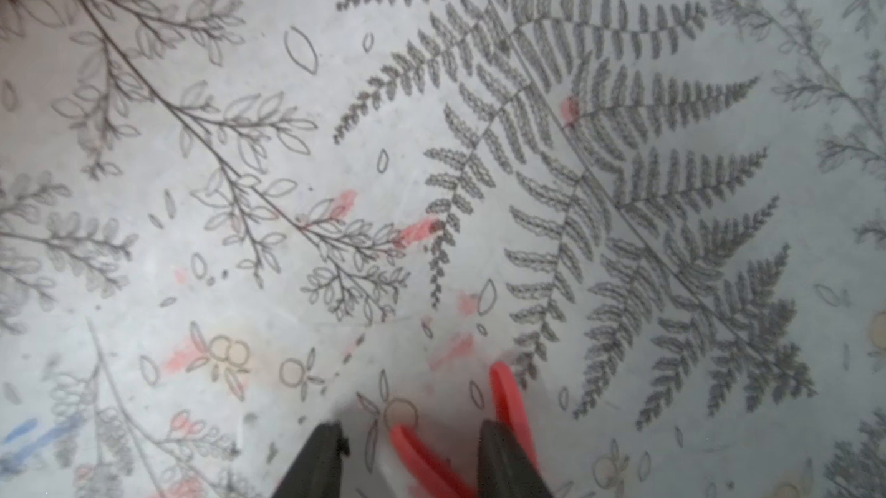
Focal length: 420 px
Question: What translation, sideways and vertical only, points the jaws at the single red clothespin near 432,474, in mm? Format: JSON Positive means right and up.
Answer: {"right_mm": 5, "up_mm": -9}

